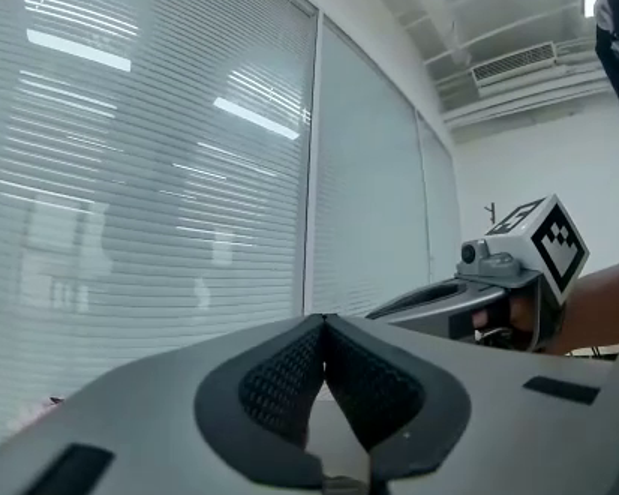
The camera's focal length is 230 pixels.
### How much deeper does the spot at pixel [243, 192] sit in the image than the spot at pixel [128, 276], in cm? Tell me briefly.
About 17.0 centimeters further away.

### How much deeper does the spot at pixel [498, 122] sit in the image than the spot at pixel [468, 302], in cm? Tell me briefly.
About 168.5 centimeters further away.

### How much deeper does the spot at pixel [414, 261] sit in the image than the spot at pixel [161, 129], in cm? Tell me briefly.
About 83.3 centimeters further away.

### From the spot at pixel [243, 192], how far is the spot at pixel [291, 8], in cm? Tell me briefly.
approx 87.6 centimeters

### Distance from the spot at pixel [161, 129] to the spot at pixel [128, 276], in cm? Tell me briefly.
They're about 33.0 centimeters apart.

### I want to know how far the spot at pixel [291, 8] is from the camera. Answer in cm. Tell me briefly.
64.3 centimeters or so.

